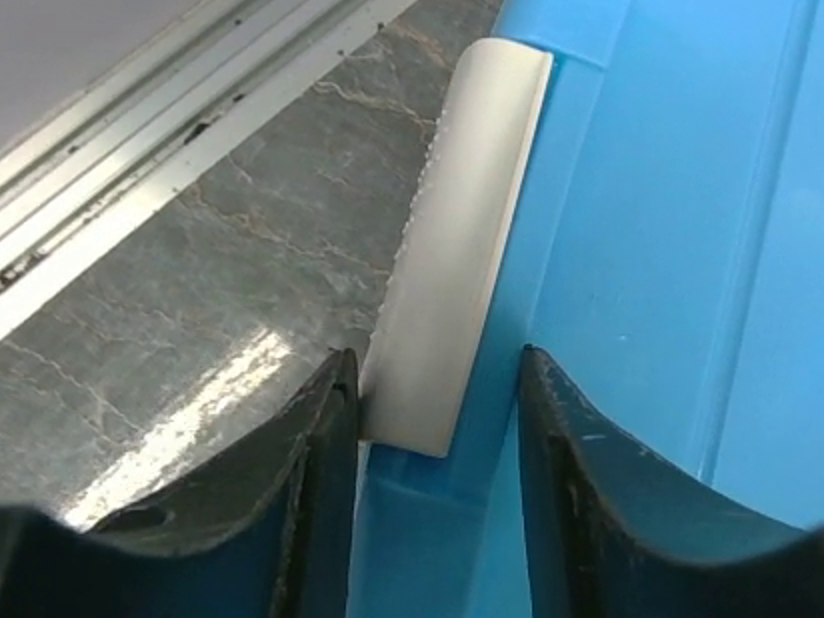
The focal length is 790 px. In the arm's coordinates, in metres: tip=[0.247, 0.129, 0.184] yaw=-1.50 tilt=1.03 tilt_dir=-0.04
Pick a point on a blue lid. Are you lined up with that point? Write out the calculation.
Blue lid: at (807, 161)
Where the gripper would land if lowered straight down: (441, 375)
Gap right in the picture ≈ 0.086 m
Gap up in the picture ≈ 0.049 m
Picture right, in the arm's axes = (cos(yaw), sin(yaw)) = (cos(-1.50), sin(-1.50)) = (0.071, -0.997)
Picture up, in the arm's axes = (-sin(yaw), cos(yaw)) = (0.997, 0.071)
Move = gap right · picture right + gap up · picture up = 0.086 · (0.071, -0.997) + 0.049 · (0.997, 0.071) = (0.055, -0.082) m
Goal = tip + move = (0.247, 0.129) + (0.055, -0.082) = (0.302, 0.047) m
Length of the move = √(0.055² + (-0.082)²) = 0.099 m
Lined up (within 0.02 m)? 0.099 ≥ 0.02, so no
